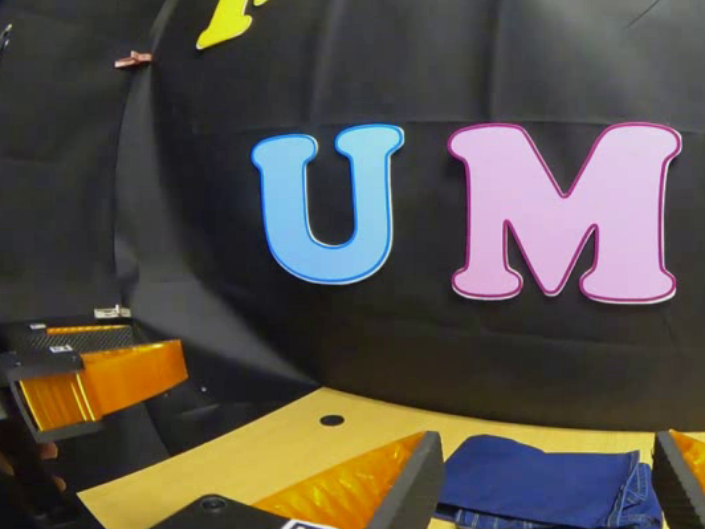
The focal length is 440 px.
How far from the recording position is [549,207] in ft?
1.770

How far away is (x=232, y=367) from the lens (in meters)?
1.051

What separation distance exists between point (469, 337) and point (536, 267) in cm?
18.2

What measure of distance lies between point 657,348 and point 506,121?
0.451m

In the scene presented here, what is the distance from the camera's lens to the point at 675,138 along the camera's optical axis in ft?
1.359

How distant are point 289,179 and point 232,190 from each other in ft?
0.619

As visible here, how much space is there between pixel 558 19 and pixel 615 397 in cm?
68.5

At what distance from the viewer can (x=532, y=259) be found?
0.572 metres

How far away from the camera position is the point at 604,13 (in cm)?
43.2

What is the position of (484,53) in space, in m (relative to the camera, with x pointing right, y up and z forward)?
(0.168, 0.362, 0.549)

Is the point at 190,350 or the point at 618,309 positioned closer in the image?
the point at 618,309

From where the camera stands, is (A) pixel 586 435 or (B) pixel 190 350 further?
(B) pixel 190 350

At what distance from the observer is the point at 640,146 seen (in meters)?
0.445

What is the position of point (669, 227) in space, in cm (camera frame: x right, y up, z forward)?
(41.7, 5.7, 44.7)

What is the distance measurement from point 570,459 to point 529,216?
1.335ft

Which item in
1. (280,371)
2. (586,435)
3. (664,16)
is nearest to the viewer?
(664,16)

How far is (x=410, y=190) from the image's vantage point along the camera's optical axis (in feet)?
2.187

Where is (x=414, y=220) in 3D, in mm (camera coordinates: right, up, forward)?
(98, 79, 675)

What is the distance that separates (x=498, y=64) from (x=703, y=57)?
30.5 centimetres

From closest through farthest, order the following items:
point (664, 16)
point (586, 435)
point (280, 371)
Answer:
point (664, 16) → point (586, 435) → point (280, 371)

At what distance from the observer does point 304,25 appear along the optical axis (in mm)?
740

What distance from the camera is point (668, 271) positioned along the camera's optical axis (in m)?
0.459
